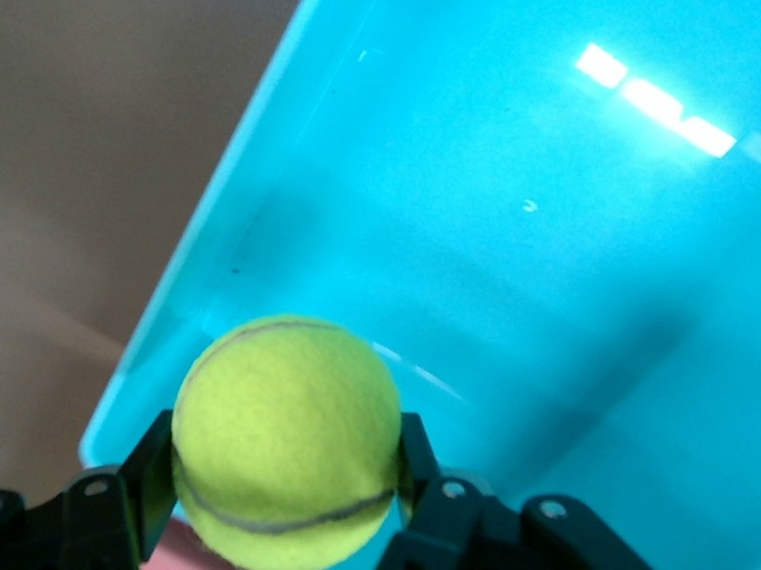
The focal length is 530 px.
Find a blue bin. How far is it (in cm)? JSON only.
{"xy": [490, 167], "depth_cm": 21.0}
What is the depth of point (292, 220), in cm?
23.2
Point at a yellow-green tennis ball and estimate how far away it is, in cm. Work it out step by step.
Pixel: (287, 413)
Endpoints: (173, 443), (397, 443)
Apparent size = 397 - 173 = 224 px
Physical size: about 5.8 cm
Depth = focal length * physical size / apparent size = 530 * 5.8 / 224 = 13.7 cm
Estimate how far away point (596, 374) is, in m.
0.23
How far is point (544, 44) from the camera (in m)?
0.19
